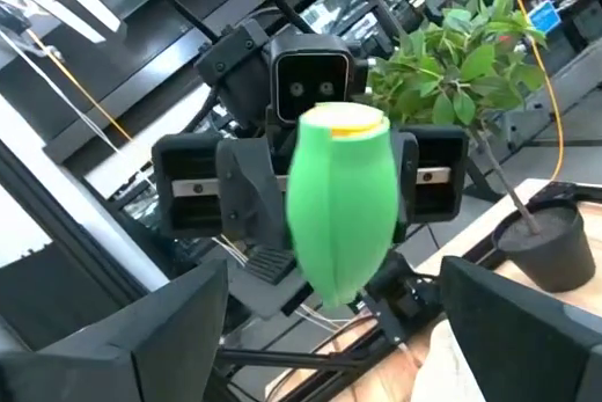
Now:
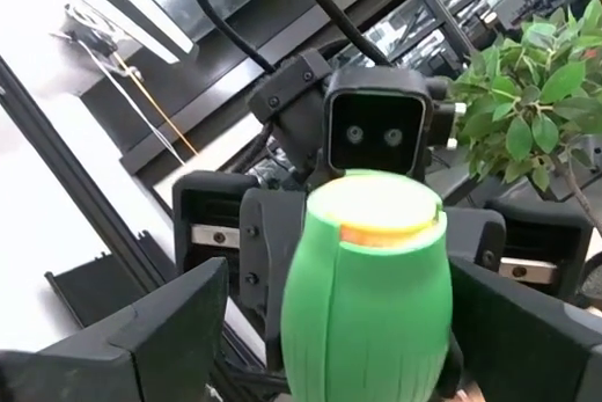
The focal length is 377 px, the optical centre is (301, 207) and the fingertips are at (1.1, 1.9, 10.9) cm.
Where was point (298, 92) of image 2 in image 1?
[240, 58]
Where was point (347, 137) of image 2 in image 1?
[291, 92]
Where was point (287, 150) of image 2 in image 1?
[233, 110]
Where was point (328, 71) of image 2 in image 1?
[266, 39]
